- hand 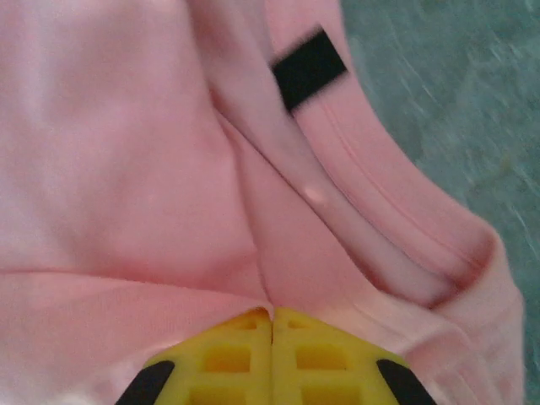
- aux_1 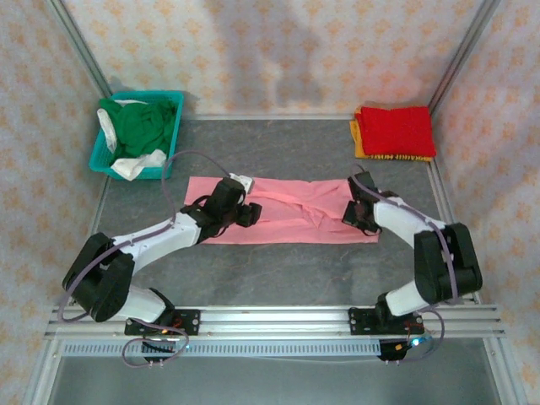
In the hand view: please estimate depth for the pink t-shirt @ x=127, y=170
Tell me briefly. Estimated at 4.2 inches.
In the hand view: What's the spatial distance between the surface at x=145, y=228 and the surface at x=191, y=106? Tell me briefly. ~1.7 inches
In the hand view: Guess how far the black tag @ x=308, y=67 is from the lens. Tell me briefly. I'd estimate 4.0 inches.
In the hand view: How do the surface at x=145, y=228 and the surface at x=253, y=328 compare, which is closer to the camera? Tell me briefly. Closer: the surface at x=253, y=328
